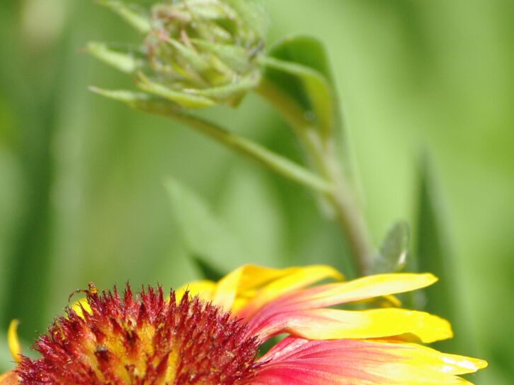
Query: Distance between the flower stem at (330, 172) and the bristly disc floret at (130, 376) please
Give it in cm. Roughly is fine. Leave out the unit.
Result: 3
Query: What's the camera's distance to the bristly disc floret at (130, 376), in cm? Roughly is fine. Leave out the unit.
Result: 16
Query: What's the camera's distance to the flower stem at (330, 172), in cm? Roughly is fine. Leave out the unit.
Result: 17
